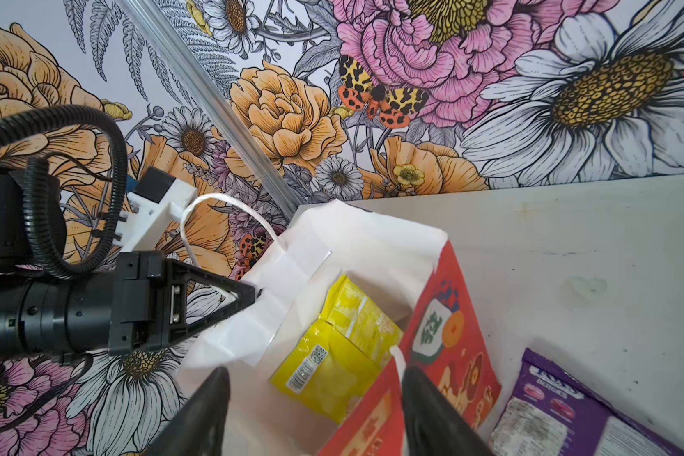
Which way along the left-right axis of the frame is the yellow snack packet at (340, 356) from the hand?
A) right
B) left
A)
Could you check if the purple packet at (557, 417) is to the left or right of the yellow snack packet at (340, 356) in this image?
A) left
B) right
B)
